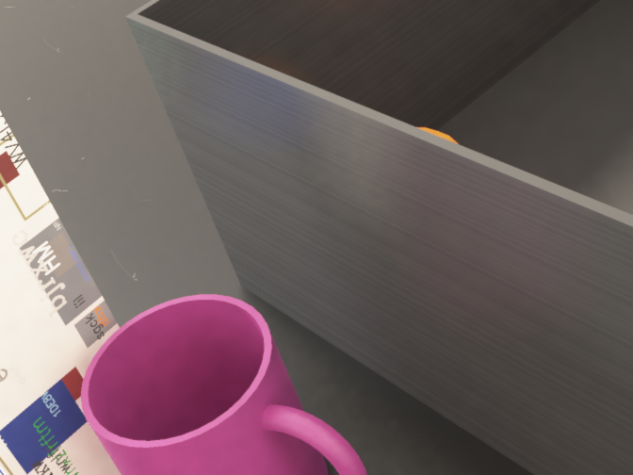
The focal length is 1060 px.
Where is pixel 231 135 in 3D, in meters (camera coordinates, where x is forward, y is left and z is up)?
(0.469, 0.037, 0.045)

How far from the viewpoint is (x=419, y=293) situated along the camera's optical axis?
422mm

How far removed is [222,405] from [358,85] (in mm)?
196

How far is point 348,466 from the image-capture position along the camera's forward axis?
1.309 feet

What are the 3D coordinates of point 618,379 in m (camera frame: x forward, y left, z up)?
(0.348, -0.099, -0.047)

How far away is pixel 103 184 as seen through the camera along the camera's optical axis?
2.283ft

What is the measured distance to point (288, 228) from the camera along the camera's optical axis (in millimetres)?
484

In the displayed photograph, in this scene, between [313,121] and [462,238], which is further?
[313,121]

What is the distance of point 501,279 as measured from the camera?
1.203 ft

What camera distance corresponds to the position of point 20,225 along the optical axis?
16.10 inches

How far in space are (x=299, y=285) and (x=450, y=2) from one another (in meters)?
0.200

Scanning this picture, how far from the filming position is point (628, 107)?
23.88 inches

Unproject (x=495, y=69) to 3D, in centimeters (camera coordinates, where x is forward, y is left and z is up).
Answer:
(65.4, -11.0, 10.4)

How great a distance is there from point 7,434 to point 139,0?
532 millimetres

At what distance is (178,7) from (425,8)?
0.540 feet

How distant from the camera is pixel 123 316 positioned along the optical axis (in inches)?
23.28

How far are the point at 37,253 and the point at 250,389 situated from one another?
10.0cm

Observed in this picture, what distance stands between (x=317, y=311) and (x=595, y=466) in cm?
16.8

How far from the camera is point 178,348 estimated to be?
1.523ft
